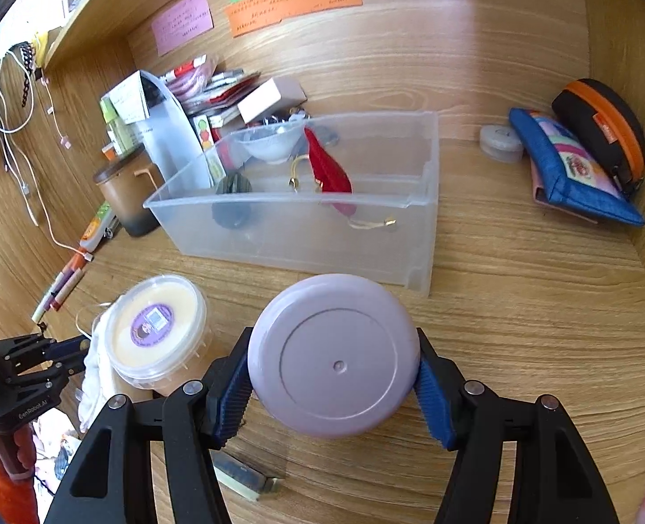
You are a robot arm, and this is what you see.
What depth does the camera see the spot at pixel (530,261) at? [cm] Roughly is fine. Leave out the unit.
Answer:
17
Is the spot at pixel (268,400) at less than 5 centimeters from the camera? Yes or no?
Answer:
no
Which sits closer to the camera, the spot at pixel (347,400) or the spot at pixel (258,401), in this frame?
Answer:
spot at pixel (347,400)
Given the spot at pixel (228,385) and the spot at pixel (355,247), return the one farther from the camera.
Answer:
spot at pixel (355,247)
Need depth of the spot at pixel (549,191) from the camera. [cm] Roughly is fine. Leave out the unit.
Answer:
17
